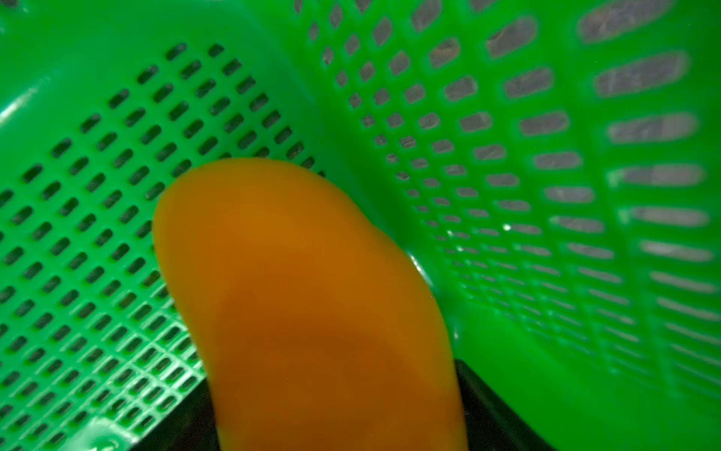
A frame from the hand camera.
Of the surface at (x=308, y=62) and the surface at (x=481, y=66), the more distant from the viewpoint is the surface at (x=308, y=62).
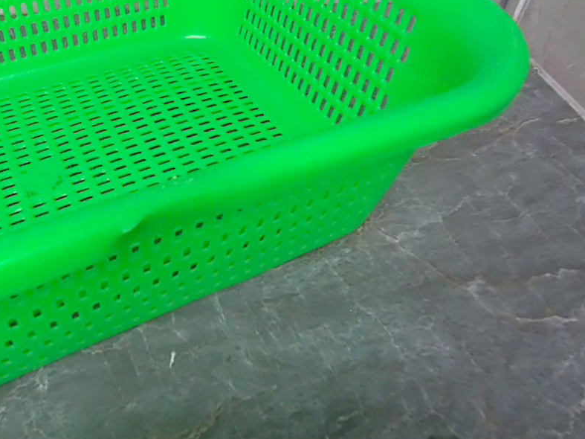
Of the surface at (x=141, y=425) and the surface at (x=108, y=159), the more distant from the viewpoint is the surface at (x=108, y=159).
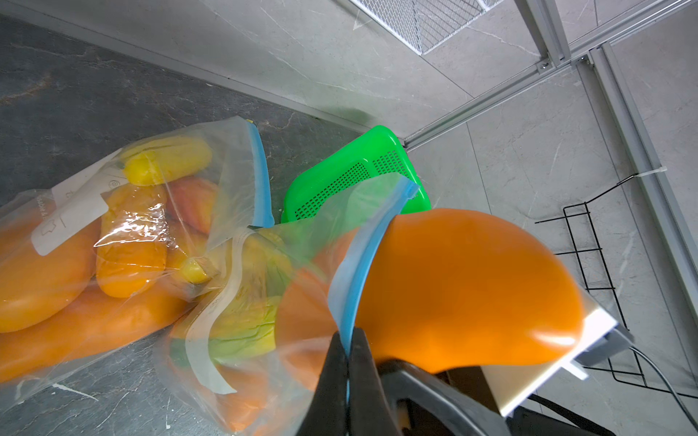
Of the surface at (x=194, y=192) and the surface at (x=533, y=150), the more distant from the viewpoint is the surface at (x=533, y=150).
